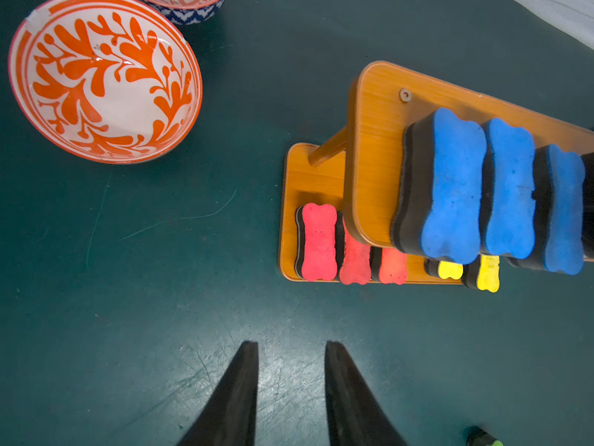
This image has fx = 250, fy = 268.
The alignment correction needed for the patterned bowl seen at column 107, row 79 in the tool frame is 0.151 metres left and 0.089 metres up.
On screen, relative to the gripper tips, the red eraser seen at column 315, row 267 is higher.
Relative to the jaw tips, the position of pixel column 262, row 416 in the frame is lower.
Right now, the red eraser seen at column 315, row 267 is 0.146 metres from the gripper tips.
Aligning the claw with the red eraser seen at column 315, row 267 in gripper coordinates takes 0.021 metres right and 0.061 metres down.
